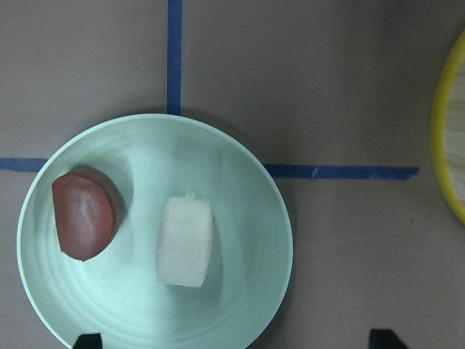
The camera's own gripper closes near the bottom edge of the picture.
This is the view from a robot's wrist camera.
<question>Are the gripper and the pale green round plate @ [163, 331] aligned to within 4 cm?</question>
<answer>Nope.</answer>
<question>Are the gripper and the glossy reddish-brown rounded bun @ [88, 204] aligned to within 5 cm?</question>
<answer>Nope.</answer>
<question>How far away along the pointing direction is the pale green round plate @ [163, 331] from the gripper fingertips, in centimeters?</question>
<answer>18.1 cm ahead.</answer>
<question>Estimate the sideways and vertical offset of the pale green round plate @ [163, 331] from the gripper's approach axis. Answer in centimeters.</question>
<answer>To center the pale green round plate @ [163, 331] on the tool axis, the gripper moves 4.2 cm left and 7.9 cm down.</answer>
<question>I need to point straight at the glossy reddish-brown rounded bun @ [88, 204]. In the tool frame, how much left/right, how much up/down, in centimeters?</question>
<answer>The gripper should go 8.8 cm left and 3.0 cm up.</answer>
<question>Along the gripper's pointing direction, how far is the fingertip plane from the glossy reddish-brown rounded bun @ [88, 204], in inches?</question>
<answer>I'd say 5.4 in.</answer>
